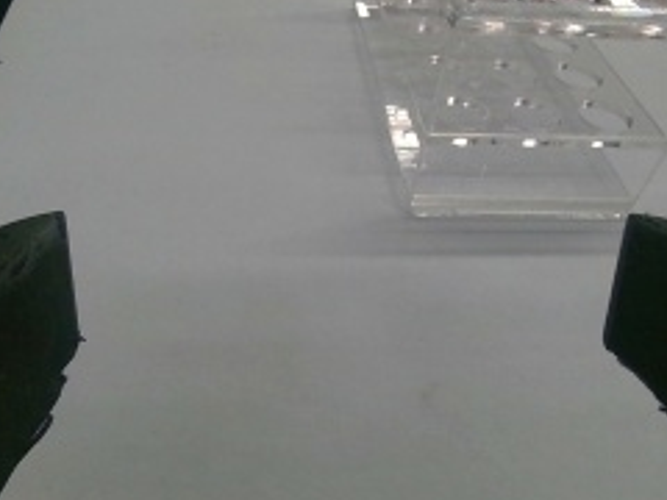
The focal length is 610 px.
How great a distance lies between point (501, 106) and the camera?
189 millimetres

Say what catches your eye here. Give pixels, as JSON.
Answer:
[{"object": "clear acrylic rack", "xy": [523, 65]}]

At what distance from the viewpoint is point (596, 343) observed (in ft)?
0.598

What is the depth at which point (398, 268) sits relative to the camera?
0.634 ft

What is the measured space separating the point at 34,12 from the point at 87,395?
0.221 m

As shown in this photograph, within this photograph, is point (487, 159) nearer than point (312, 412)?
No

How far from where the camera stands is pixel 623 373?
0.577ft

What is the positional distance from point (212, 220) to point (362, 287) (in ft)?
0.179

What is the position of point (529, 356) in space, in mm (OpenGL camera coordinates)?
(55, -30, -176)

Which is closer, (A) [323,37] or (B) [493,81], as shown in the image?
(B) [493,81]

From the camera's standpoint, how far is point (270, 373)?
16.2 centimetres

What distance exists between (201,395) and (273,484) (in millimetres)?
29

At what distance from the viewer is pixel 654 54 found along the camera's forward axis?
30.5cm

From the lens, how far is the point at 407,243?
20.1 cm

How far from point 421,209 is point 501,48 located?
5.8cm

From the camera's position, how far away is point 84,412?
0.485 feet

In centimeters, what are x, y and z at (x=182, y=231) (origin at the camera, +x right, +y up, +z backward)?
(-5.0, 0.6, -19.3)

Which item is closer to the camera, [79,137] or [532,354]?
[532,354]
